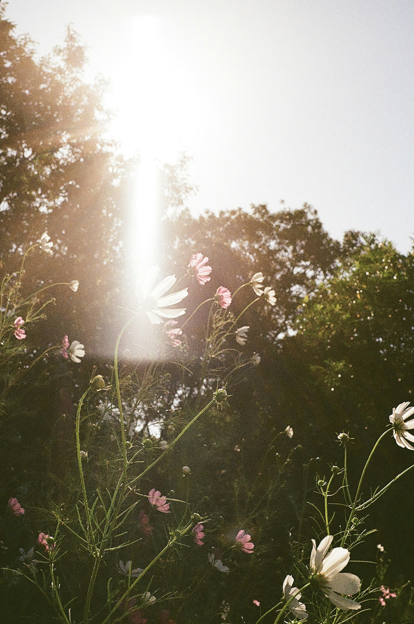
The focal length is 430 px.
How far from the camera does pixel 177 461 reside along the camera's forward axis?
3142 millimetres

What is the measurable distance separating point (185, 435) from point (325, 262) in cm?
1094

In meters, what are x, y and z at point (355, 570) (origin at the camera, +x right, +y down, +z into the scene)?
(1.36, 2.38, 3.96)

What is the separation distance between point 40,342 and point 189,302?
8.87 feet

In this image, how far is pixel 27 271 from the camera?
22.2 feet

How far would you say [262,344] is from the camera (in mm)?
7717

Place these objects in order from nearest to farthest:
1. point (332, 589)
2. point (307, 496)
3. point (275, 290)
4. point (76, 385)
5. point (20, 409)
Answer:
point (332, 589)
point (20, 409)
point (307, 496)
point (76, 385)
point (275, 290)

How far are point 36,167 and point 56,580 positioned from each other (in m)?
7.43

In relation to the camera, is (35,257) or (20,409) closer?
(20,409)

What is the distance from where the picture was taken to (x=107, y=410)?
7.93ft

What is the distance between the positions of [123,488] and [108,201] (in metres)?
8.17

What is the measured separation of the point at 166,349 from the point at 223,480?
5.25 ft

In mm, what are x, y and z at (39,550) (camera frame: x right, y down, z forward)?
(-851, 1213, 2143)

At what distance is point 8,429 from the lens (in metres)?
4.34

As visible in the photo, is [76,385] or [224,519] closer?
[224,519]

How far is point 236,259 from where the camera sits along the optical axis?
944 centimetres

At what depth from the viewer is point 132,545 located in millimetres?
2376

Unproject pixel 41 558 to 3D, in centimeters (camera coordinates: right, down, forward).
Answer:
(-89, 133, 228)

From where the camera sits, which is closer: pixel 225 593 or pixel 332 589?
pixel 332 589

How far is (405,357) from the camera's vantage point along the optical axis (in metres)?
6.13

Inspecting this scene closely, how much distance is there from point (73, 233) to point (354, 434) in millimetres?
5975

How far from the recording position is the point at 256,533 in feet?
10.5

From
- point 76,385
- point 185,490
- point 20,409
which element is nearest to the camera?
point 185,490
